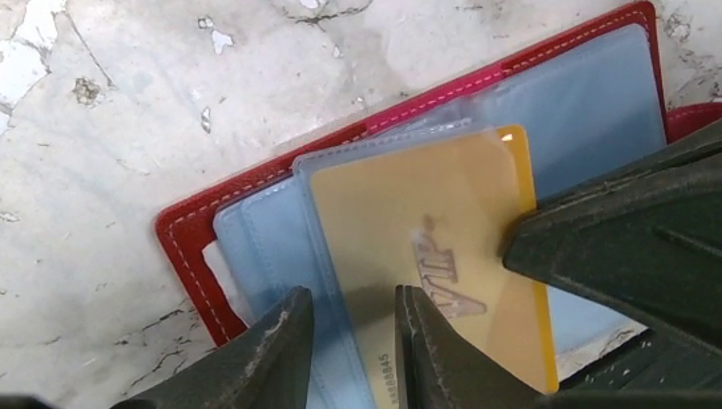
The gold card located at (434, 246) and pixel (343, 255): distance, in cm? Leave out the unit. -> 2.4
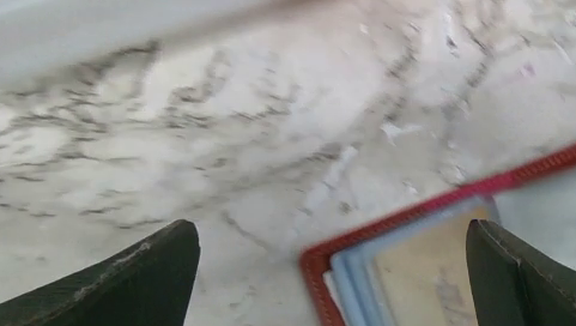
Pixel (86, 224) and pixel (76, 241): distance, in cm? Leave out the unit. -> 0.8
